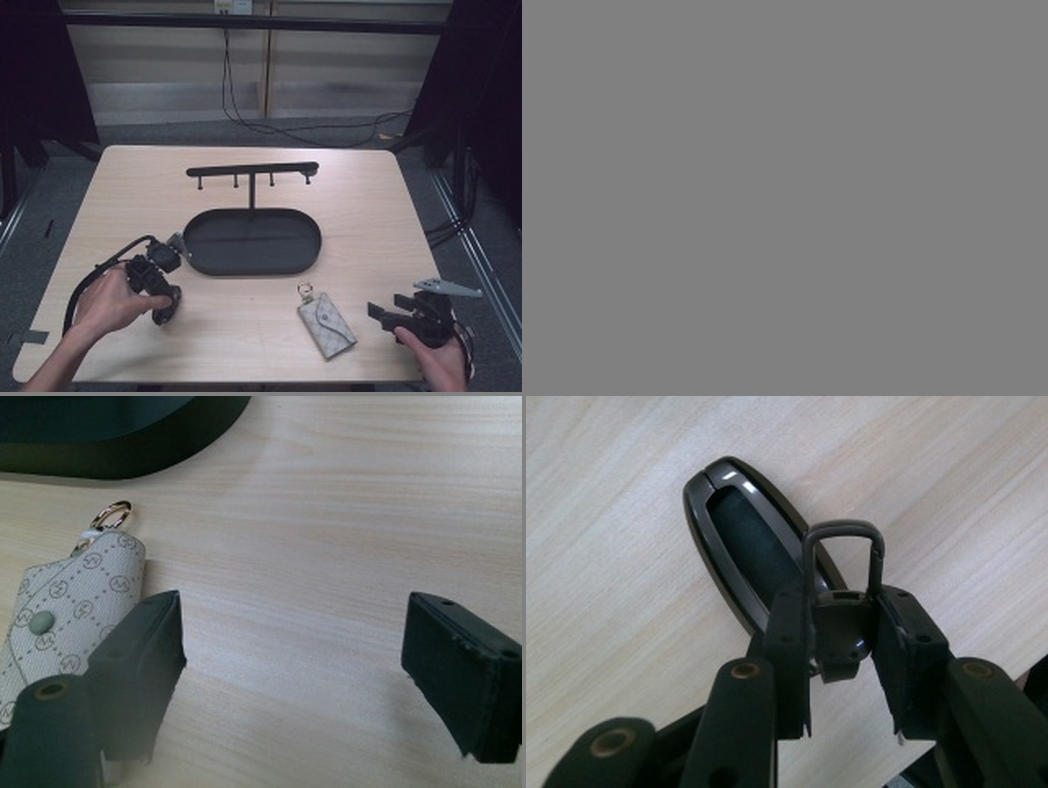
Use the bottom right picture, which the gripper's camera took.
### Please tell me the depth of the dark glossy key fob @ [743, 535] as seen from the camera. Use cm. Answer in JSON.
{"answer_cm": 12.1}

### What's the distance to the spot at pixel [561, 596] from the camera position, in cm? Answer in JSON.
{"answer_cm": 15.5}

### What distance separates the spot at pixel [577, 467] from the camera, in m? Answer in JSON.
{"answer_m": 0.143}

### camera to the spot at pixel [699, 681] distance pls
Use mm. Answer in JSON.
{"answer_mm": 168}

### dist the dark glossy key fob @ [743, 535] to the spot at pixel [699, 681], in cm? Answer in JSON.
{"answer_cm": 8.1}

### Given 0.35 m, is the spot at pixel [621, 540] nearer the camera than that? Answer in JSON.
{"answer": true}

